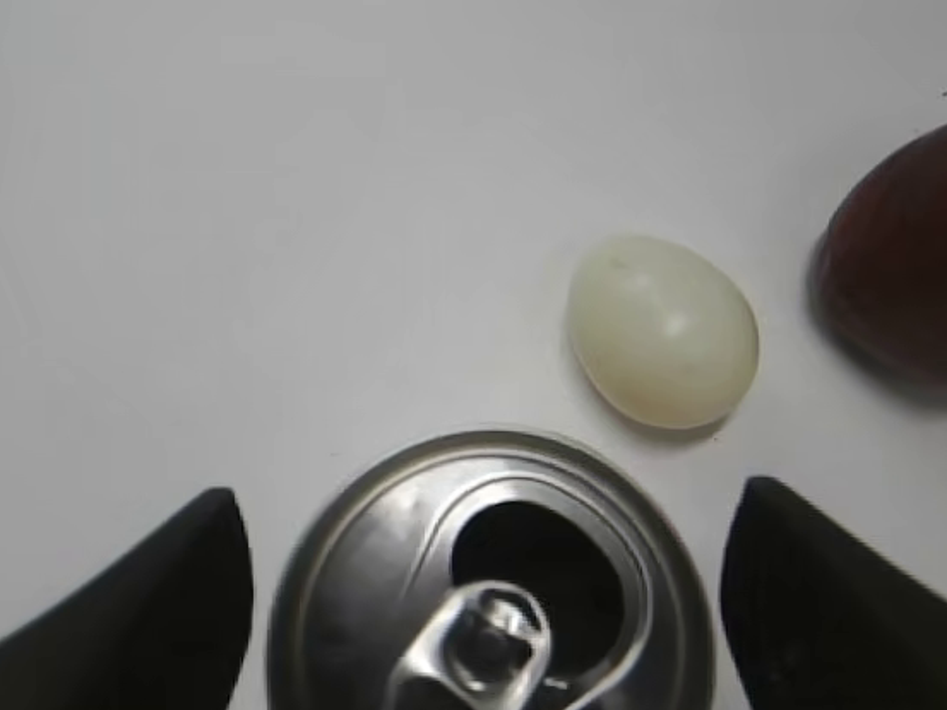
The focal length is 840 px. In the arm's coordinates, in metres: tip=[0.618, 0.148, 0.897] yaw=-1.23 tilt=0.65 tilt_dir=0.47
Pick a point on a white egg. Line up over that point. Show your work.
White egg: pixel (661, 331)
Going straight down, the gripper lands at: (519, 558)
Gap right in the picture: about 0.034 m
Gap up in the picture: about 0.050 m
Picture right, in the arm's axes = (cos(yaw), sin(yaw)) = (cos(-1.23), sin(-1.23)) = (0.334, -0.942)
Picture up, in the arm's axes = (-sin(yaw), cos(yaw)) = (0.942, 0.334)
Move = gap right * picture right + gap up * picture up = 0.034 * (0.334, -0.942) + 0.050 * (0.942, 0.334) = (0.058, -0.015) m
Target = tip + move = (0.618, 0.148) + (0.058, -0.015) = (0.676, 0.133) m
Length of the move = sqrt(0.058^2 + (-0.015)^2) = 0.060 m
Lined up before the move (within 0.02 m)? 0.060 >= 0.02, so no
